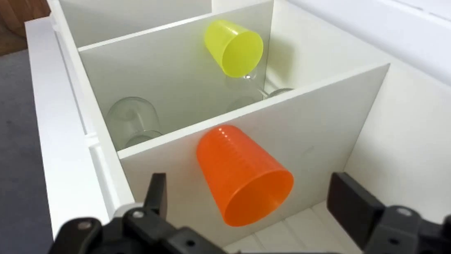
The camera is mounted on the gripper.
<question>the orange cup, width
[m] Format: JSON</question>
<answer>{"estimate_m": 0.068}</answer>
<question>Tell me how far into the scene the orange cup sits, measured from the camera. [m] Format: JSON</question>
<answer>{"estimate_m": 0.281}</answer>
<question>So how long's the orange cup? [m] Format: JSON</question>
<answer>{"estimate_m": 0.105}</answer>
